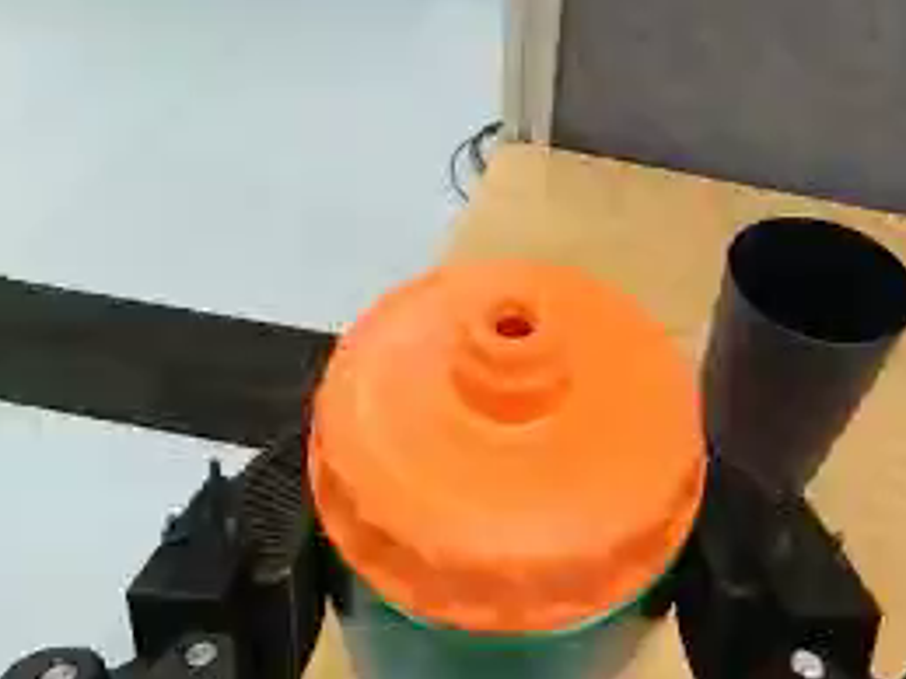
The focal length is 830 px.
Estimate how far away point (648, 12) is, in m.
0.664
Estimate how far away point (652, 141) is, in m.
0.735
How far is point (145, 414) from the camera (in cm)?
139.6
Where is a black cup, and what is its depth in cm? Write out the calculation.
Pixel: (802, 344)
Edges: (717, 300), (865, 394)
Size in pixels = sqrt((865 - 717)^2 + (394 - 300)^2) = 175 px
Real size: about 8.0 cm
Distance from the camera = focal length * real size / size in pixels = 830 * 8.0 / 175 = 37.9 cm
